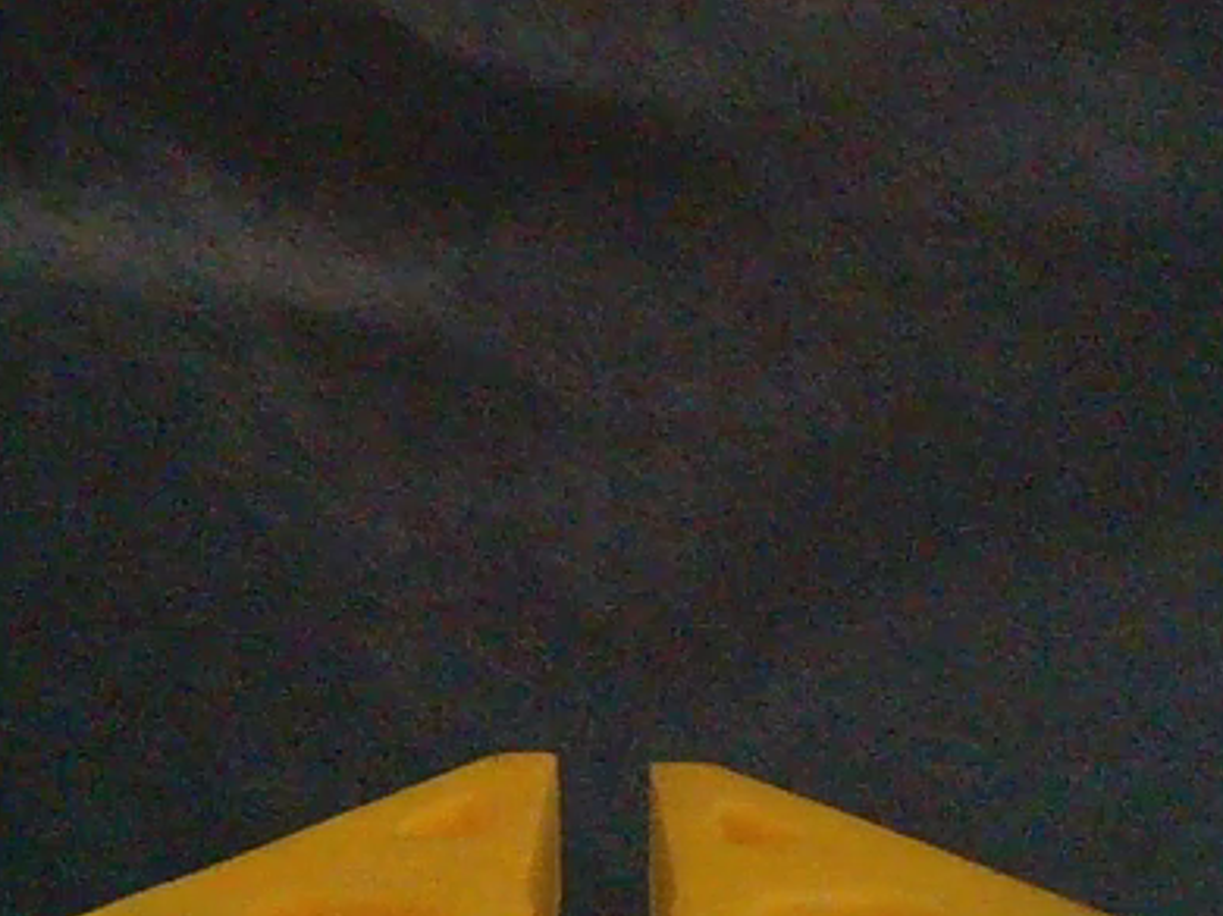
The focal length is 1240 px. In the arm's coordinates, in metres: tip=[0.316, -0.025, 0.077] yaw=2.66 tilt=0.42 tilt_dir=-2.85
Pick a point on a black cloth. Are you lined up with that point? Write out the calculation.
Black cloth: pixel (594, 174)
Spot straight below the gripper: (433, 540)
Error right in the picture ≈ 0.022 m
Error up in the picture ≈ 0.047 m
Picture right, in the arm's axes = (cos(yaw), sin(yaw)) = (cos(2.66), sin(2.66)) = (-0.886, 0.463)
Picture up, in the arm's axes = (-sin(yaw), cos(yaw)) = (-0.463, -0.886)
Move = error right · picture right + error up · picture up = 0.022 · (-0.886, 0.463) + 0.047 · (-0.463, -0.886) = (-0.041, -0.031) m
New position = tip + move = (0.316, -0.025) + (-0.041, -0.031) = (0.275, -0.056) m
Distance to move = √((-0.041)² + (-0.031)²) = 0.051 m
Lined up (within 0.02 m)? 0.051 ≥ 0.02, so no
